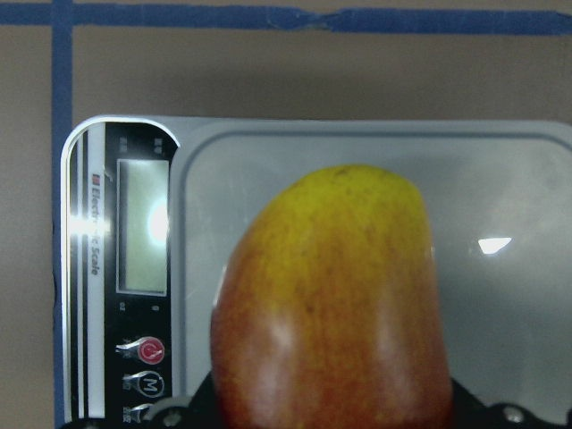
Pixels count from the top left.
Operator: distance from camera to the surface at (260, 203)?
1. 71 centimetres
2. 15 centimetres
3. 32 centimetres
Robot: 2
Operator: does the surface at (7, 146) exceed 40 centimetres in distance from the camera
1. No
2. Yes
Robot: 1
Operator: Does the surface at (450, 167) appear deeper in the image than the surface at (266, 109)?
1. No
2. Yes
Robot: 1
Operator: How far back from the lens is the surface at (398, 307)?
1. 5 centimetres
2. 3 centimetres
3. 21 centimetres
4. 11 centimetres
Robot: 4
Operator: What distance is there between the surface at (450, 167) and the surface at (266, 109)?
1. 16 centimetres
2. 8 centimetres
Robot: 2
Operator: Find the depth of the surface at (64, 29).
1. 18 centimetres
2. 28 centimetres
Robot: 1
